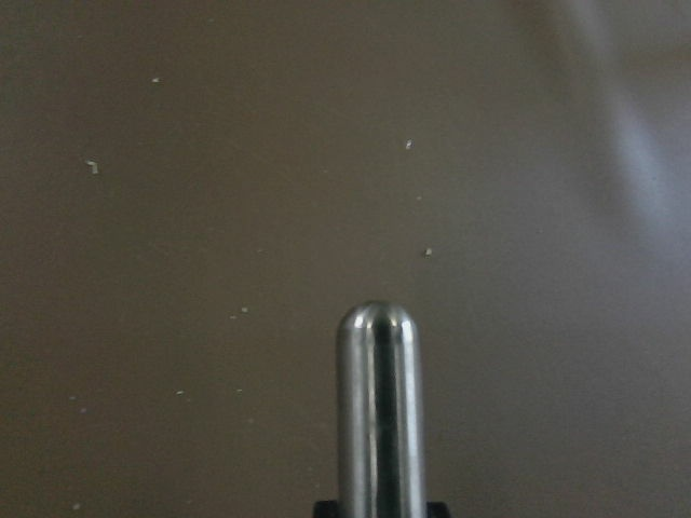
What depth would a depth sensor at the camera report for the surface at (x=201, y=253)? About 8.9 inches.
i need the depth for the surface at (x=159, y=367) About 8.2 inches.
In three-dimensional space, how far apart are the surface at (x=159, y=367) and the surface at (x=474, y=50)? About 9.0 inches.
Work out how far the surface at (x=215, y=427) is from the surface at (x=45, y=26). About 8.6 inches.
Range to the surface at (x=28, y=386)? About 7.9 inches.
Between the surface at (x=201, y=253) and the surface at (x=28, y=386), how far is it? About 3.4 inches.
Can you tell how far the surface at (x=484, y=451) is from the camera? About 8.4 inches.
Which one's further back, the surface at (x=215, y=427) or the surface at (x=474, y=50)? The surface at (x=474, y=50).
